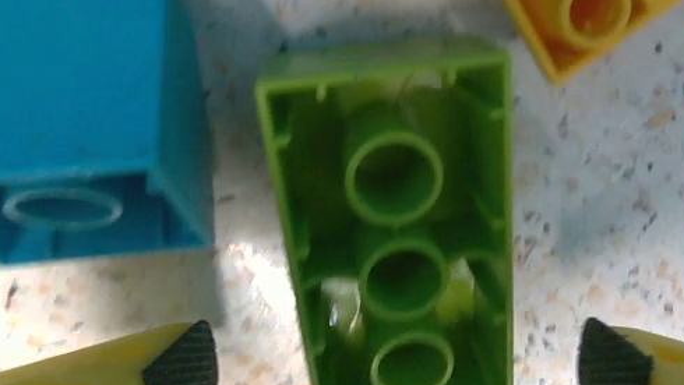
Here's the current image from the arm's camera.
**If the blue brick located at (78, 137) stays put and the green lego located at (388, 137) is nudged so they touch, which way is the green lego located at (388, 137) nudged, right or left, as the camera sees it?**
Left

**To drag the blue brick located at (78, 137) away from the centre of the photo, which way should it be pulled, left or right?**
Left

